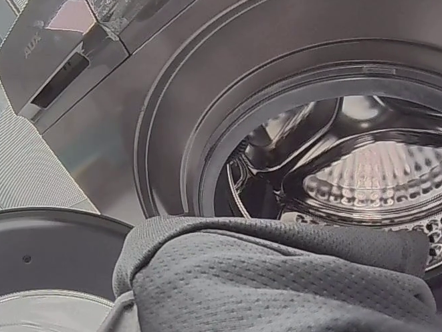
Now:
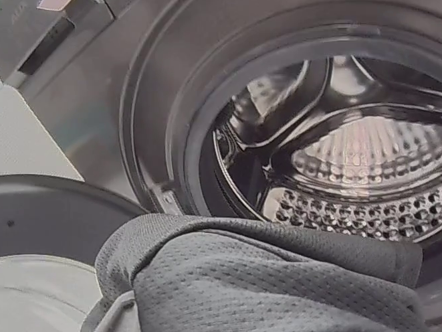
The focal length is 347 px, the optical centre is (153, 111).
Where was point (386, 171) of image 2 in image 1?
[398, 194]
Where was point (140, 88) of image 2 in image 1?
[154, 123]
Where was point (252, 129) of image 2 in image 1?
[264, 154]
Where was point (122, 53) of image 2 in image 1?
[136, 89]
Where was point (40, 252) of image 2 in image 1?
[56, 285]
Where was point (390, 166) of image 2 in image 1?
[402, 188]
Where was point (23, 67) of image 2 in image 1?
[36, 99]
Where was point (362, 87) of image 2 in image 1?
[373, 111]
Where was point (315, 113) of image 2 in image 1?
[326, 138]
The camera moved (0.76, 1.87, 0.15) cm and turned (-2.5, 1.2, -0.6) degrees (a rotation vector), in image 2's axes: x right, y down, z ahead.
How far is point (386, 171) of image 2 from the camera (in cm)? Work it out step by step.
In image 1: (398, 194)
Lens distortion: too large to triangulate
Depth ≈ 50.7 cm
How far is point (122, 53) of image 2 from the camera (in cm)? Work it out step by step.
In image 1: (136, 89)
Lens distortion: small
Without the rotation = (136, 89) rotated by (2.5, -1.2, 0.6) degrees = (129, 73)
Disparity in y = 73 - 53 = 20 px
Pixels from centre = 73 - 111 = -38 px
Depth = (focal length * move down - pixels from centre * move ahead) / disparity = (347 * 1.87 - (-38) * 0.15) / 20 = (648.89 - (-5.7)) / 20 = 654.59 / 20 = 32.7 cm
